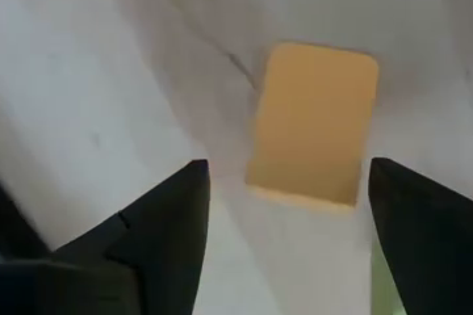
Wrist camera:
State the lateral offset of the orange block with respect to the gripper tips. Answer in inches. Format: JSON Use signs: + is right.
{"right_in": 0.3}

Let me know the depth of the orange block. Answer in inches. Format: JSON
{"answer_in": 4.8}

